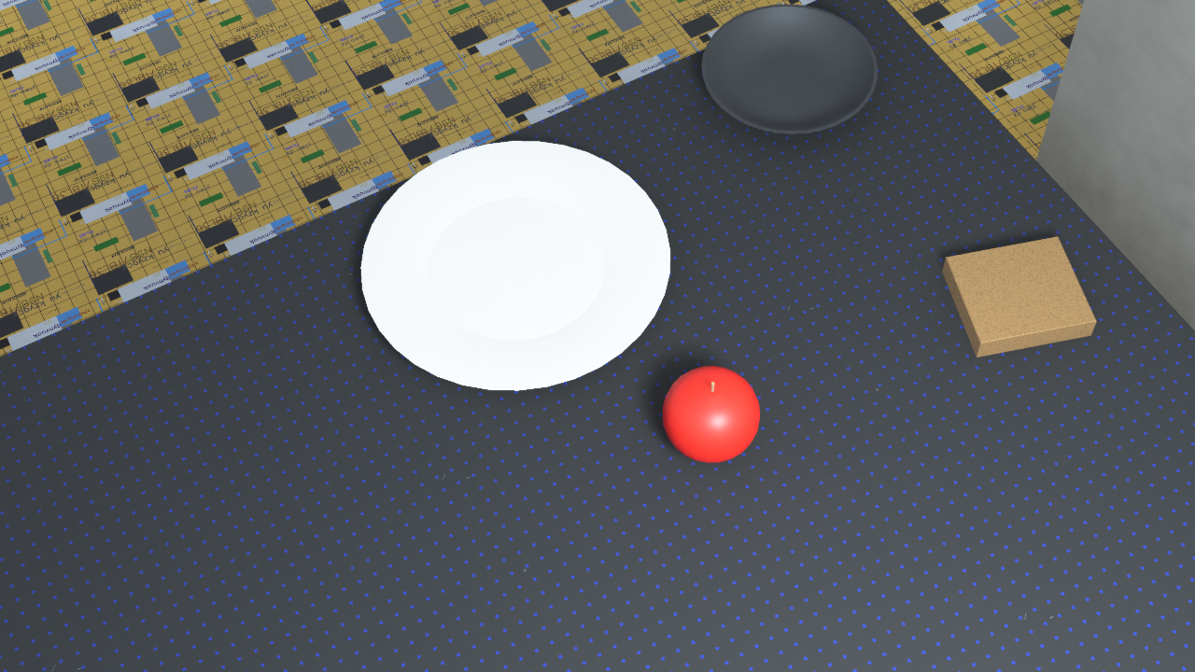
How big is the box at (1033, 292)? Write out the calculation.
Physical size ≈ 10.0 cm
Endpoints: (956, 308), (1079, 284)
Apparent size = √((1079 − 956)² + (308 − 284)²) = 125 px
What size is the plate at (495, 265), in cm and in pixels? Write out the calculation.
Physical size ≈ 25.3 cm
Endpoints: (361, 265), (669, 265)
Apparent size = 669 − 361 = 308 px
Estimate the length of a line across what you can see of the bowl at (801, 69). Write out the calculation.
Physical size ≈ 15.3 cm
Endpoints: (702, 69), (877, 69)
Apparent size = 877 − 702 = 175 px
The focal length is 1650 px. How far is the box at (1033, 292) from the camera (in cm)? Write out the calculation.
Distance from the camera = focal length × physical size ÷ apparent size = 1650 × 10.0 ÷ 125 = 132.0 cm
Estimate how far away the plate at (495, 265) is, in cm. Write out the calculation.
Distance from the camera = focal length × physical size ÷ apparent size = 1650 × 25.3 ÷ 308 = 135.5 cm
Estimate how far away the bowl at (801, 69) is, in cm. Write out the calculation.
Distance from the camera = focal length × physical size ÷ apparent size = 1650 × 15.3 ÷ 175 = 144.3 cm
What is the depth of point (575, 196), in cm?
139.7
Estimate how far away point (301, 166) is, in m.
2.490
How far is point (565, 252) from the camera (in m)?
1.369
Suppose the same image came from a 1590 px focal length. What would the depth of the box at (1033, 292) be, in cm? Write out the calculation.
Distance from the camera = focal length × physical size ÷ apparent size = 1590 × 10.0 ÷ 125 = 127.2 cm
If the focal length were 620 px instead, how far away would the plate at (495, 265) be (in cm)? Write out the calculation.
Distance from the camera = focal length × physical size ÷ apparent size = 620 × 25.3 ÷ 308 = 50.9 cm
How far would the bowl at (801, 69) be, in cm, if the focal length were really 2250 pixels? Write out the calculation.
Distance from the camera = focal length × physical size ÷ apparent size = 2250 × 15.3 ÷ 175 = 196.7 cm
